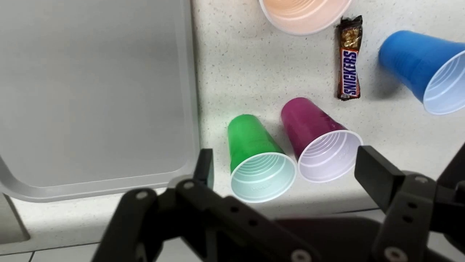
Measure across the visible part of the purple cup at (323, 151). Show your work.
Actual size ~ 12.1 cm
Edge pixels: (282, 121), (350, 170)
Size in pixels = sqrt((350 - 282)**2 + (170 - 121)**2) = 84 px
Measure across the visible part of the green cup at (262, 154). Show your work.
Actual size ~ 11.4 cm
Edge pixels: (260, 123), (265, 201)
Size in pixels = sqrt((265 - 260)**2 + (201 - 123)**2) = 78 px
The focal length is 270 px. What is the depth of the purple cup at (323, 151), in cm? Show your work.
Depth = focal length * actual size / size in pixels = 270 * 12.1 / 84 = 38.9 cm
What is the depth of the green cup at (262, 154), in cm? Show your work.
Depth = focal length * actual size / size in pixels = 270 * 11.4 / 78 = 39.5 cm
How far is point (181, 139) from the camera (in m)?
0.428
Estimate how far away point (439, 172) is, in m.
0.630
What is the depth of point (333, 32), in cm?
37.6
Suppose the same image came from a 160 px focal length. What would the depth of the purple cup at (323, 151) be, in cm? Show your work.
Depth = focal length * actual size / size in pixels = 160 * 12.1 / 84 = 23.0 cm
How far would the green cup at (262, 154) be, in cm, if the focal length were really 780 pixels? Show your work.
Depth = focal length * actual size / size in pixels = 780 * 11.4 / 78 = 114.0 cm
